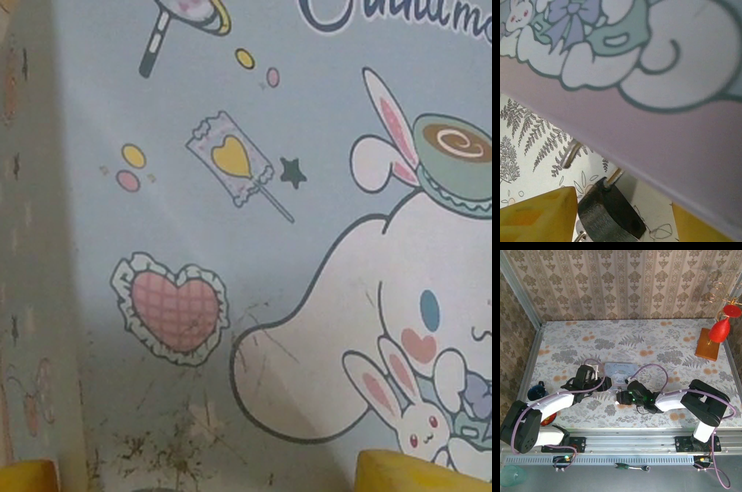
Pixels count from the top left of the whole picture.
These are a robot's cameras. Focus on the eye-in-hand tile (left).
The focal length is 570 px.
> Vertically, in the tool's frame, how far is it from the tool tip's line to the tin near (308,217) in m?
Nudge it 0.035 m up.
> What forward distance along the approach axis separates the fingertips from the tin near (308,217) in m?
0.032 m ahead.
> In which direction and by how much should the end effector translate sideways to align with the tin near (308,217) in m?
0.019 m right to line up with the tin near (308,217).
